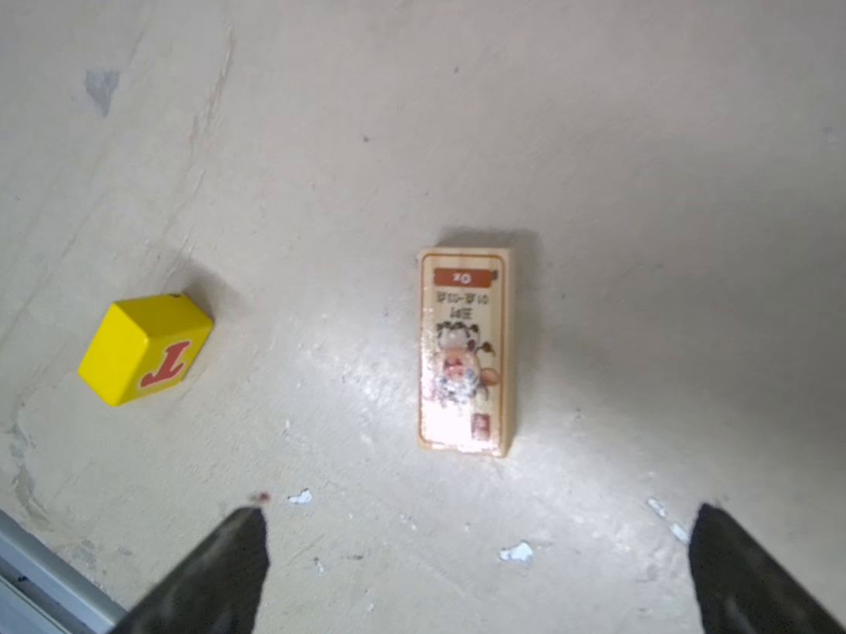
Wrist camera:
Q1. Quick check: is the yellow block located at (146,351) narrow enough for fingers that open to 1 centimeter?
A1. no

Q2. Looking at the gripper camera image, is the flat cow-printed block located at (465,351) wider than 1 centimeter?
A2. yes

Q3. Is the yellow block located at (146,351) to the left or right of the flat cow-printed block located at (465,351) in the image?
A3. left

